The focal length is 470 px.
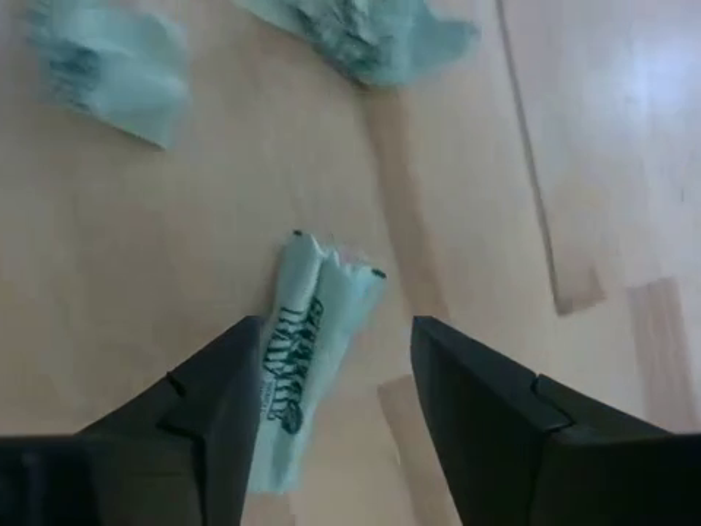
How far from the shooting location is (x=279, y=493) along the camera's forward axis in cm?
12.0

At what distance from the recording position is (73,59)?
0.269 feet

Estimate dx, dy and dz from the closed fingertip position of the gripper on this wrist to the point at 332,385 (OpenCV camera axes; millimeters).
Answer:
(-5, 13, 12)

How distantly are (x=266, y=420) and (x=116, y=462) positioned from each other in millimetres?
85

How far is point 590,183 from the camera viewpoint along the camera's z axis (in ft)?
0.465

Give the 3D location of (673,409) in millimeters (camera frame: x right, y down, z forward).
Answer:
(100, 46, 158)

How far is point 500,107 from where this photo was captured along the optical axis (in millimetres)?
131

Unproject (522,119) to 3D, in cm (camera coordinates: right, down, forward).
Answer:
(4.6, -3.9, 13.3)

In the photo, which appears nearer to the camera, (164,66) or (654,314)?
(164,66)

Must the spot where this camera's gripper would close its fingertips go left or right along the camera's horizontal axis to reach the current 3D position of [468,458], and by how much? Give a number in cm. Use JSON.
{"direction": "right", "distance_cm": 2.1}

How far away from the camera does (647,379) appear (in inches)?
6.07

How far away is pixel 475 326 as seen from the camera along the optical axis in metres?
0.134

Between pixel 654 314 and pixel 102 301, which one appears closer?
pixel 102 301

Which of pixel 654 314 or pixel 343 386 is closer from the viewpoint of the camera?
pixel 343 386

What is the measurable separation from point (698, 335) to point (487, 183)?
0.291 feet

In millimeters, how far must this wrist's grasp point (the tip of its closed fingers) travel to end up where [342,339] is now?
12

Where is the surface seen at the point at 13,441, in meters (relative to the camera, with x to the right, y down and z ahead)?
(-0.025, 0.013, 0.033)

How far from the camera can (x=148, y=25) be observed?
0.088 metres

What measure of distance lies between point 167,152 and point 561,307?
4.51 inches

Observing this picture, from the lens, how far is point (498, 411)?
7.7cm

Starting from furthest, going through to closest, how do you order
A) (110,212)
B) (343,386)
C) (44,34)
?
(343,386) > (110,212) > (44,34)

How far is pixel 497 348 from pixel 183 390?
94 millimetres

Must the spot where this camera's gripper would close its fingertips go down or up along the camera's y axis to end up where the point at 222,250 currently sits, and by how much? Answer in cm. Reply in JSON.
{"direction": "up", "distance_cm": 2.1}

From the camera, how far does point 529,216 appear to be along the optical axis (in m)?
0.136

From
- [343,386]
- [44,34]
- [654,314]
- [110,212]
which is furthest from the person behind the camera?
[654,314]

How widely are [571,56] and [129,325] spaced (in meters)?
0.136

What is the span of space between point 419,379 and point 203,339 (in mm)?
52
